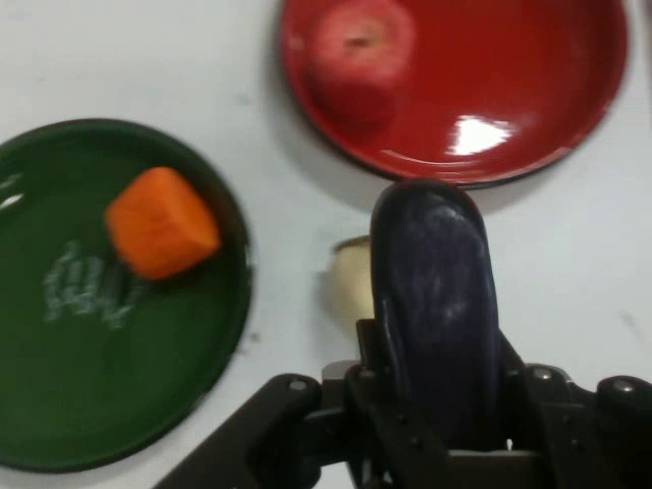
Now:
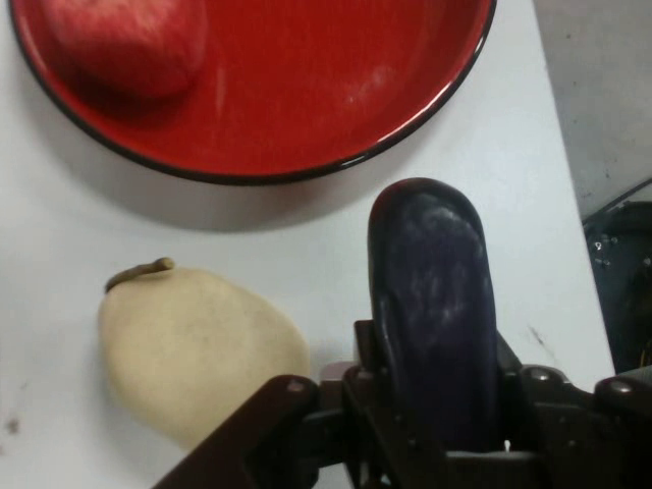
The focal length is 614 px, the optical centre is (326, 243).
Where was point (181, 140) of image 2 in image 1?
[380, 153]
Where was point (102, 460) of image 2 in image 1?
[314, 368]
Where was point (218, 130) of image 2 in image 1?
[405, 149]
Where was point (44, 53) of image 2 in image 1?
[300, 85]
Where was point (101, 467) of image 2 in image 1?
[313, 372]
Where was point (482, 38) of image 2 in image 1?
[612, 100]
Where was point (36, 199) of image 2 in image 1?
[274, 185]
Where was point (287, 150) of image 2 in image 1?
[455, 167]
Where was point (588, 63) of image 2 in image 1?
out of view
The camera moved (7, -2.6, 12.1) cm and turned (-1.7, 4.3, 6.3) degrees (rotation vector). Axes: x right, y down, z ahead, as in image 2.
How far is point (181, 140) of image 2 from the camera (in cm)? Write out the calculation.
In image 1: (380, 153)
Lens distortion: small
With the camera's turn undone = (380, 153) rotated by (1.7, -4.3, -6.3) degrees = (323, 132)
Disparity in x = 323 - 181 = 142 px
Pixels from centre = 323 - 326 = -3 px
Depth = (focal length * move right - pixels from centre * move ahead) / disparity = (614 * 7 - (-3) * 12.1) / 142 = (4298 - (-36.3)) / 142 = 4334.3 / 142 = 30.5 cm
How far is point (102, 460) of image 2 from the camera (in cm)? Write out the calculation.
In image 1: (314, 368)
Lens distortion: small
With the camera's turn undone = (314, 368) rotated by (1.7, -4.3, -6.3) degrees = (281, 353)
Disparity in x = 281 - 102 = 179 px
Pixels from centre = 281 - 326 = -45 px
Depth = (focal length * move right - pixels from centre * move ahead) / disparity = (614 * 7 - (-45) * 12.1) / 179 = (4298 - (-544.5)) / 179 = 4842.5 / 179 = 27.1 cm
